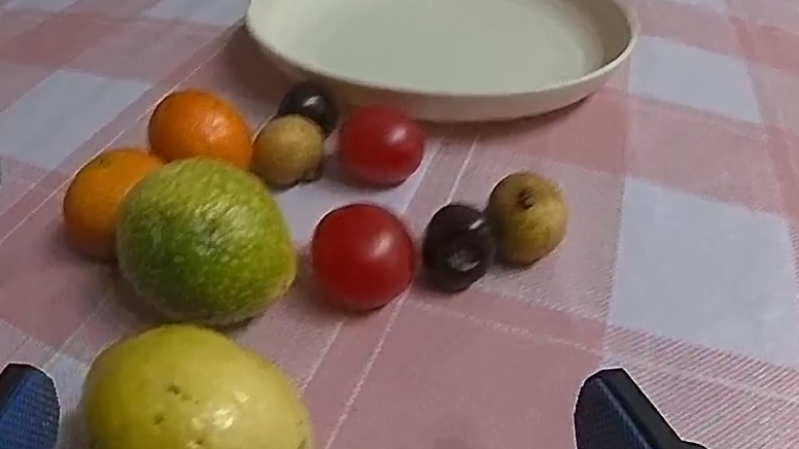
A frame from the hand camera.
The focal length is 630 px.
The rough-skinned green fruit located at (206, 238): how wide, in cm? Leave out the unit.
4.7
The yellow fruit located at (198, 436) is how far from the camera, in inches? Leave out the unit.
4.3
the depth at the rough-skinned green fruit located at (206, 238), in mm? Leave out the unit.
158
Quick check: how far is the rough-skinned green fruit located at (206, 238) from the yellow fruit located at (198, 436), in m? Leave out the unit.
0.059
